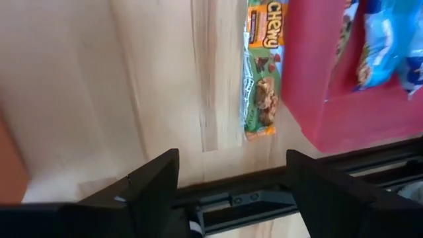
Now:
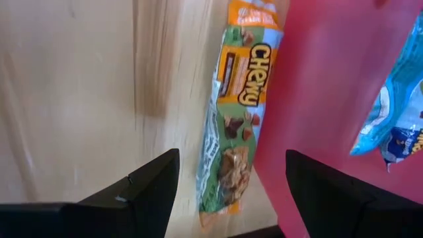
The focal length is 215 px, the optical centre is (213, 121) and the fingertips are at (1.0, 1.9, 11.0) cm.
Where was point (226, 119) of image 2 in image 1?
[256, 58]
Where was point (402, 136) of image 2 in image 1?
[416, 64]
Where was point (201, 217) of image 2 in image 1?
[246, 135]
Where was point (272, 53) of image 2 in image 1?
[283, 7]
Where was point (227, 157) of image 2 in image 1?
[259, 87]
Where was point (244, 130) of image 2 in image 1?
[270, 65]
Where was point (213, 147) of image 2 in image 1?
[250, 83]
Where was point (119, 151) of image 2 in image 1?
[187, 92]
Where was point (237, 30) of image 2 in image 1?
out of view
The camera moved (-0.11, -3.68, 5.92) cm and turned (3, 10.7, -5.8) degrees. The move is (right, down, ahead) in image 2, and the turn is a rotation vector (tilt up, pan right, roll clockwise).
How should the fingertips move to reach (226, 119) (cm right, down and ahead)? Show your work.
In image 1: (256, 58)
Lens distortion: small
Without the rotation = (256, 58) rotated by (-3, -10.7, 5.8) degrees = (220, 74)
Parallax in y = 74 - 119 = -45 px
Pixels from centre = 74 - 121 = -47 px
Depth = (focal length · move down - pixels from centre · move ahead) / parallax = (215 · (-3.68) - (-47) · 5.92) / (-45) = (-791.2 - (-278.24)) / (-45) = -512.96 / (-45) = 11.4 cm
Right of the camera = (x - centre x) · depth / focal length = (226 - 213) · 11.4 / 215 = 0.7 cm
Down from the camera = (y - centre y) · depth / focal length = (119 - 121) · 11.4 / 215 = -0.1 cm
Offset = (right, down, depth) - fingertips = (0.7, -0.1, 11.4) - (1.0, 1.9, 11.0) = (-0.3, -2.0, 0.4) cm
Between the fingers? maybe
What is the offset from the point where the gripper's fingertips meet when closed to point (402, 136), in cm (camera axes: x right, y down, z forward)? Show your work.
In image 1: (416, 64)
Lens distortion: small
Without the rotation = (416, 64) rotated by (-3, -10.7, 5.8) degrees = (353, 99)
Parallax in x = 353 - 402 = -49 px
Pixels from centre = 353 - 213 = 140 px
Depth = (focal length · move right - pixels from centre · move ahead) / parallax = (215 · (-0.11) - 140 · 5.92) / (-49) = (-23.65 - 828.8) / (-49) = -852.45 / (-49) = 17.4 cm
Right of the camera ≈ 15.6 cm
Down from the camera ≈ 1.3 cm
Offset = (right, down, depth) - fingertips = (15.6, 1.3, 17.4) - (1.0, 1.9, 11.0) = (14.6, -0.6, 6.4) cm
Between the fingers? no
